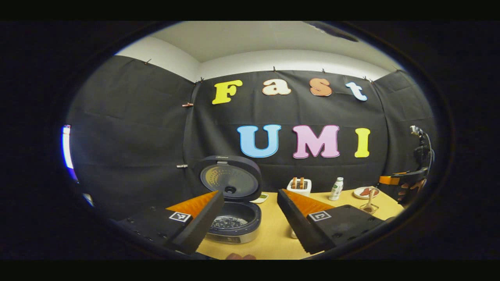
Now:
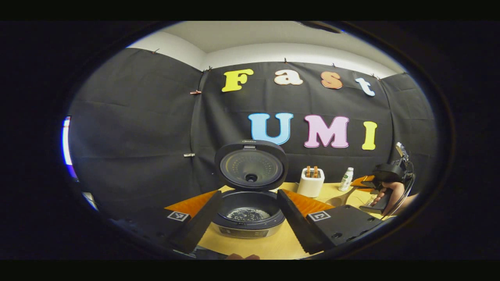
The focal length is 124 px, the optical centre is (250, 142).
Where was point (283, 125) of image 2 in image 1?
[271, 137]
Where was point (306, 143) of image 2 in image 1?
[295, 154]
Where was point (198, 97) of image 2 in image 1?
[190, 109]
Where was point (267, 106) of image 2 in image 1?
[255, 118]
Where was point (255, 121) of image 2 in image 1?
[244, 133]
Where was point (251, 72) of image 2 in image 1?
[240, 83]
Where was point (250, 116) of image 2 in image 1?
[238, 129]
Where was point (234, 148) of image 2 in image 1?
[209, 163]
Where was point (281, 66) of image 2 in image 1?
[270, 75]
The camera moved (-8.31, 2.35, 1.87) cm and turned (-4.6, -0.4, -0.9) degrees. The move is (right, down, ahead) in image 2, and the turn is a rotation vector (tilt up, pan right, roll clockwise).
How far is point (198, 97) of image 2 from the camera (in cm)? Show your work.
Same point in image 1: (190, 109)
Lens distortion: too large to triangulate
Depth by eye: about 105.5 cm
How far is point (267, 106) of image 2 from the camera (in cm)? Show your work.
Same point in image 1: (255, 118)
Lens distortion: too large to triangulate
Depth by eye: about 92.3 cm
